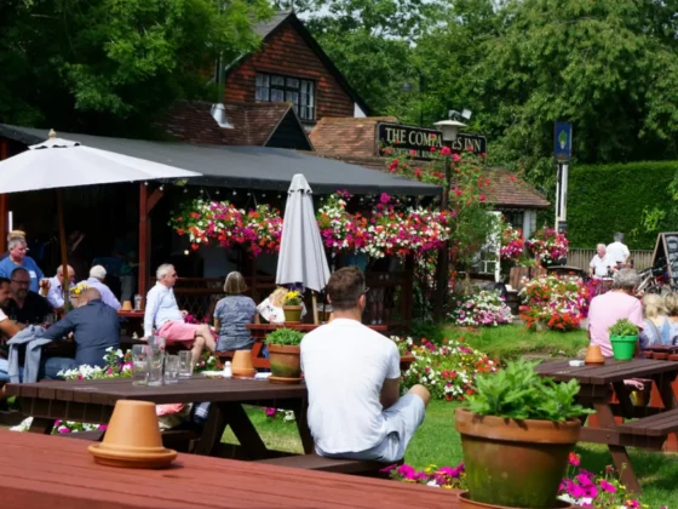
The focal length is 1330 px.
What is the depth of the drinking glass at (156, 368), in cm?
703.5
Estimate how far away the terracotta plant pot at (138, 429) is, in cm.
343.2
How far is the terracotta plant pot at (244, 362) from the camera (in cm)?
792.6
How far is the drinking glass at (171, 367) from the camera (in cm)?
722.7
